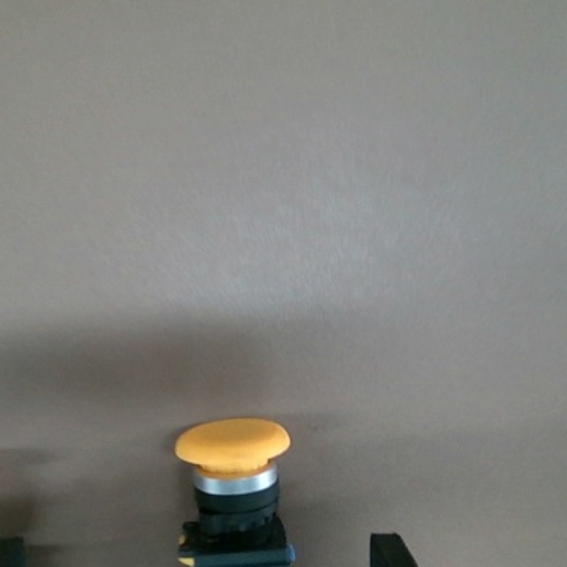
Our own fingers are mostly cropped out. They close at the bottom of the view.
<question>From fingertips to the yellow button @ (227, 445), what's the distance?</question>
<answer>1.8 inches</answer>
